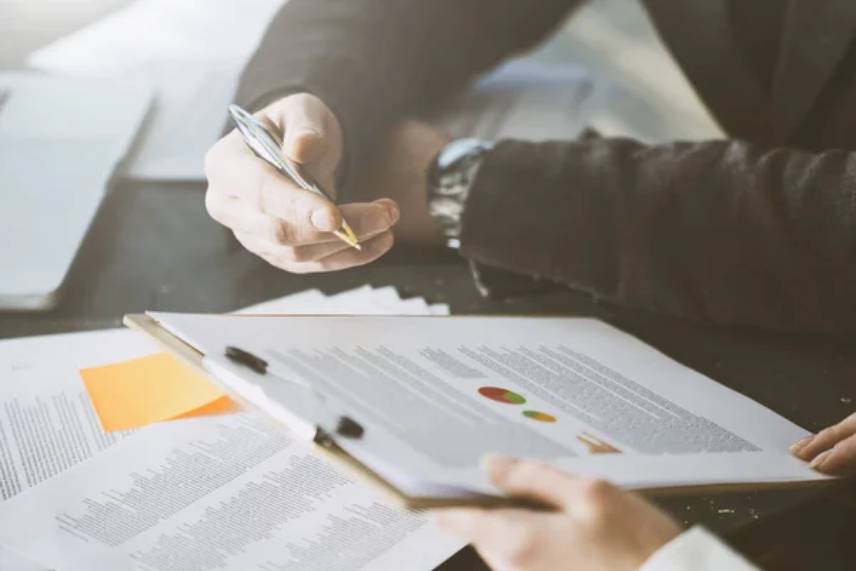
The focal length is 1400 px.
What depth does the camera see the black wristwatch at pixel [454, 184] at, in millimetres? Roughly is fine. Leave out the unit. 879
Give the depth of the clipboard at pixel [387, 486] relative to the camera. Give it in millimetres. Roughly is fine. Leave out the unit. 583
How much is the distance from the black wristwatch at pixel [454, 184] to the silver pen at pixel [281, 162], in millimetres? Roughly is fine. Leave out the unit. 169
Estimate how far from the lens the orange sticky note at pixel [150, 393] is. Give it in millimetres. Roughly is fine. Leave out the unit. 737
